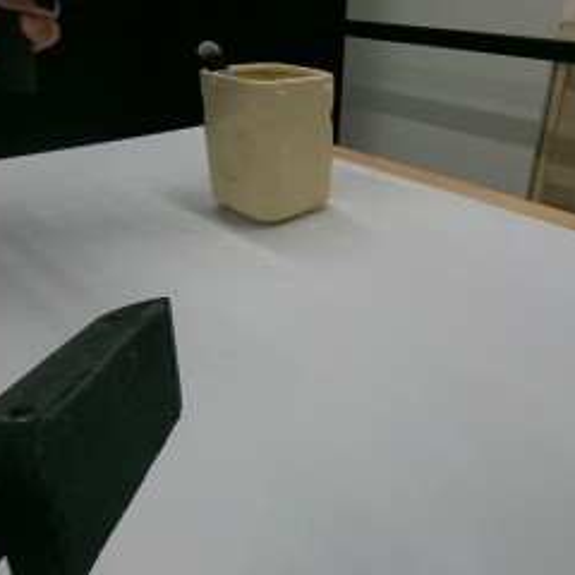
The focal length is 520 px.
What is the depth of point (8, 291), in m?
0.313
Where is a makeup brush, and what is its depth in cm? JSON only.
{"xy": [207, 51], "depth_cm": 40.2}
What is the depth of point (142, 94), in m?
1.153
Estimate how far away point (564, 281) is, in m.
0.360
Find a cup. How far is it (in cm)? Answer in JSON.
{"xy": [267, 101], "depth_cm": 36.3}
